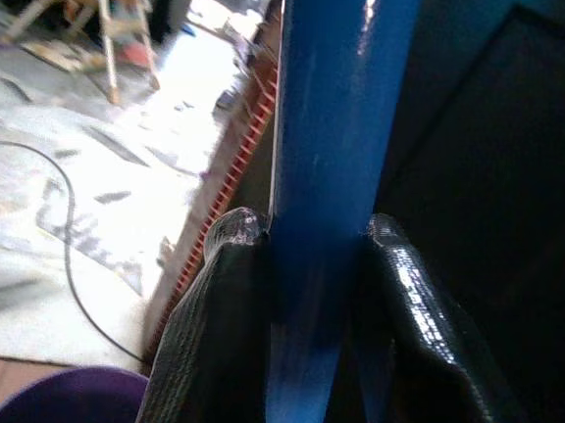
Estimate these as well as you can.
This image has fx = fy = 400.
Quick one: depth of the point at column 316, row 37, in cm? 6.3 centimetres
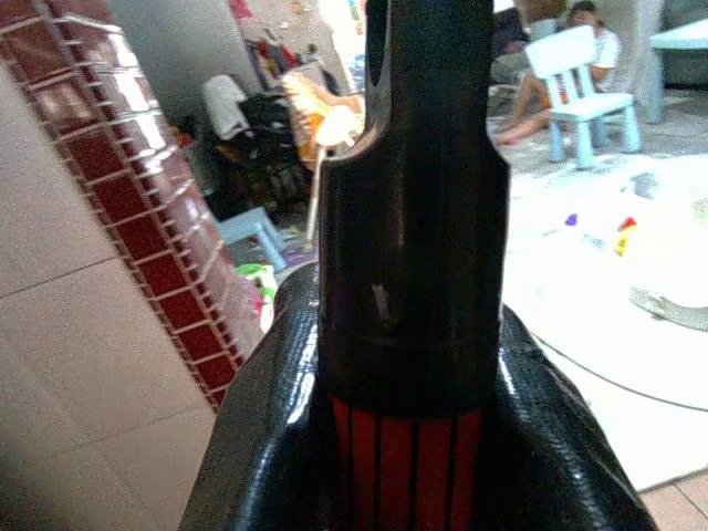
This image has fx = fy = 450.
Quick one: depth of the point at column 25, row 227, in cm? 49.1 centimetres
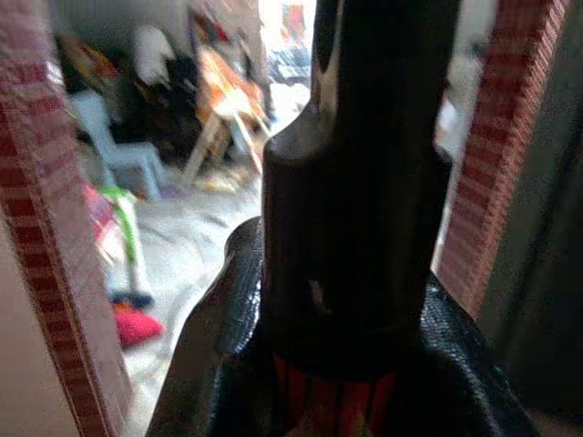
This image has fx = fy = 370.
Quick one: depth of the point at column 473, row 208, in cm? 90.5 centimetres
